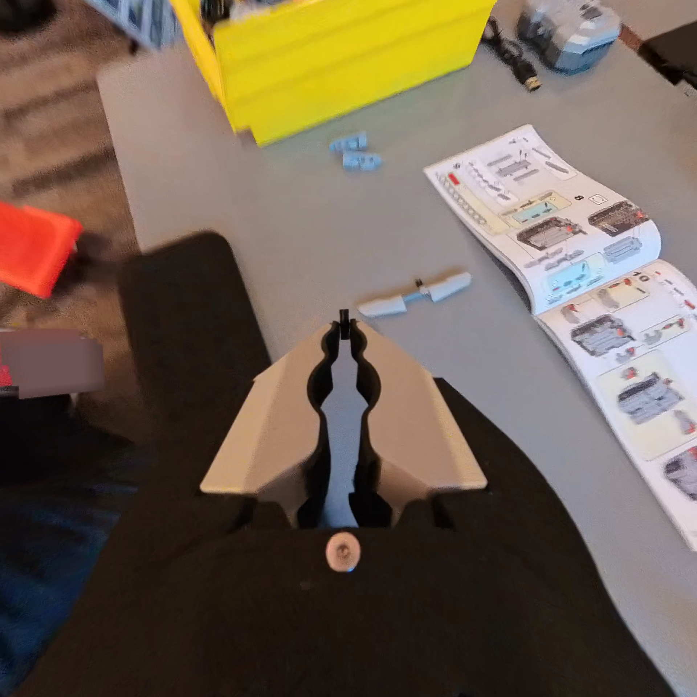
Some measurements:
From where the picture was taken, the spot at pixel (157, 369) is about 8.8 inches away.
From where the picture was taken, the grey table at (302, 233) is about 11.0 inches away.
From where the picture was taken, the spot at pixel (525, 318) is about 9.6 inches away.
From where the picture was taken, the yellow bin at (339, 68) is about 10.8 inches away.
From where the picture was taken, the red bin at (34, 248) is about 39.2 inches away.
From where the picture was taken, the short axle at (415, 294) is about 9.8 inches away.
